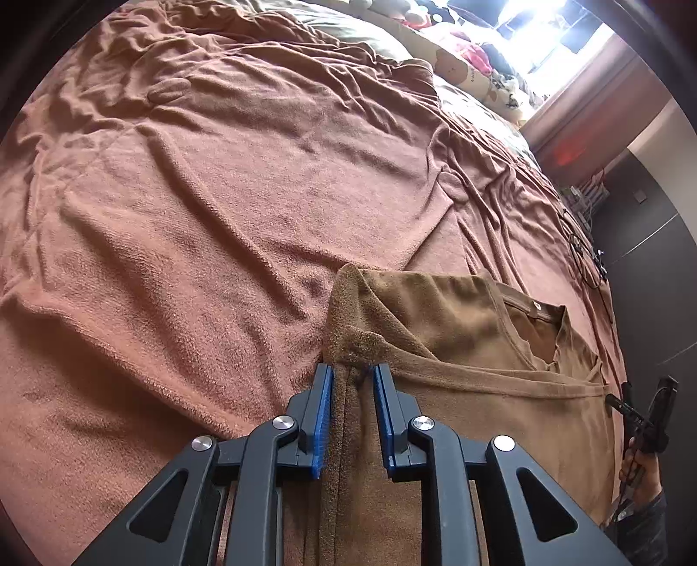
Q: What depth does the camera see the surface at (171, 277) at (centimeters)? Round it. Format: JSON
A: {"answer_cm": 13}
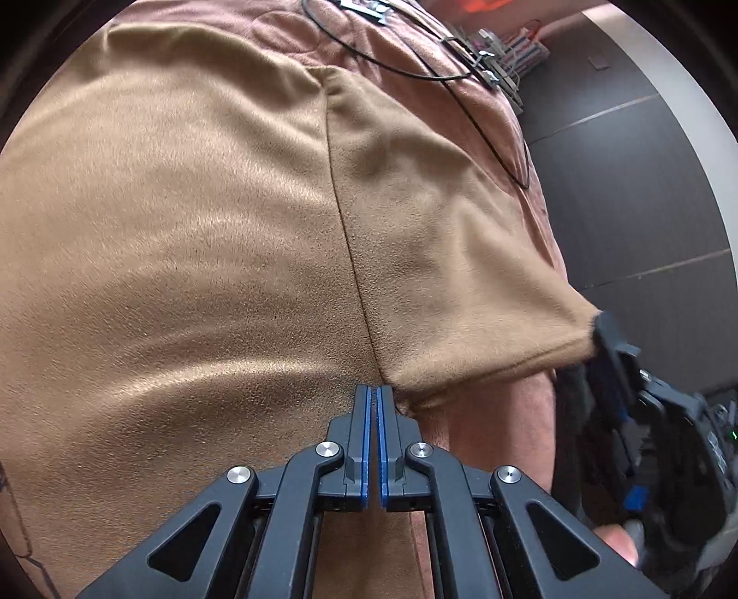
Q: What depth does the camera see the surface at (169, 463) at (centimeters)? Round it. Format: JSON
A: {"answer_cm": 7}
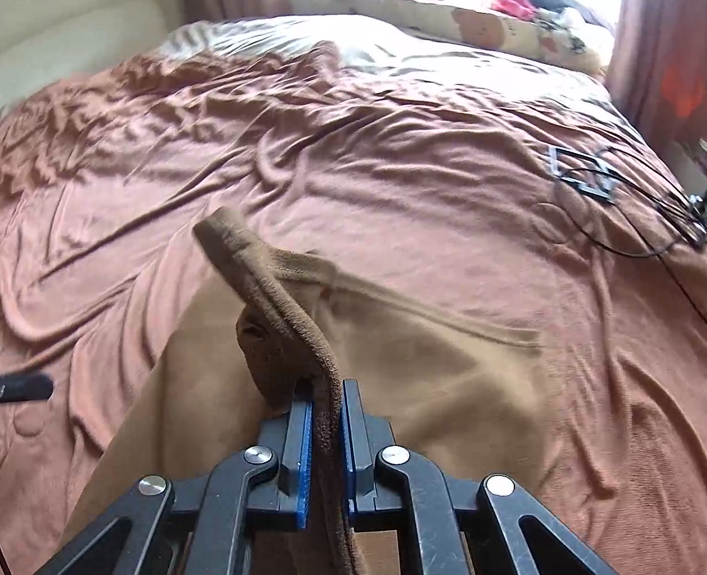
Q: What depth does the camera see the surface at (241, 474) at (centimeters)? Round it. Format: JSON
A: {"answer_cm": 7}
